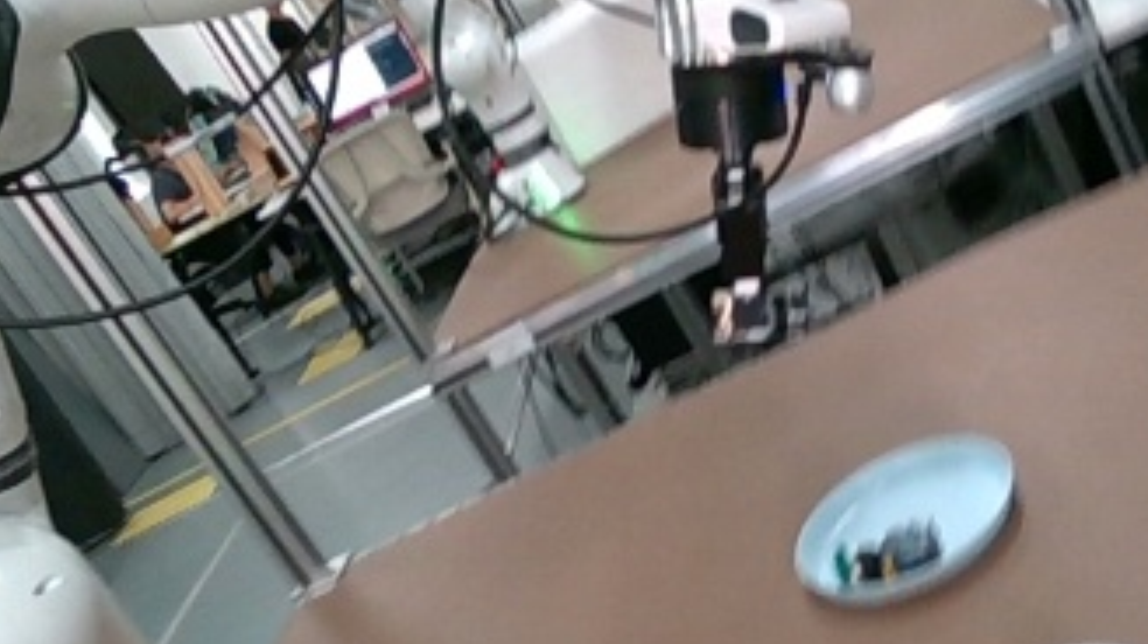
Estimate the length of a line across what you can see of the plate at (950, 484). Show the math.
Real size ≈ 18.6 cm
Edge pixels: (800, 576), (1012, 470)
Size in the image = √((1012 − 800)² + (576 − 470)²) = 237 px
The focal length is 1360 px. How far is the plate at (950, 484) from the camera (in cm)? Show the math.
Depth = focal length × real size ÷ size in the image = 1360 × 18.6 ÷ 237 = 106.7 cm
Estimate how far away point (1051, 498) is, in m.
1.02
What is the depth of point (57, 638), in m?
0.82
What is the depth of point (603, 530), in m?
1.36
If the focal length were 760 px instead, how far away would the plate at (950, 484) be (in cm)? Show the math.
Depth = focal length × real size ÷ size in the image = 760 × 18.6 ÷ 237 = 59.6 cm
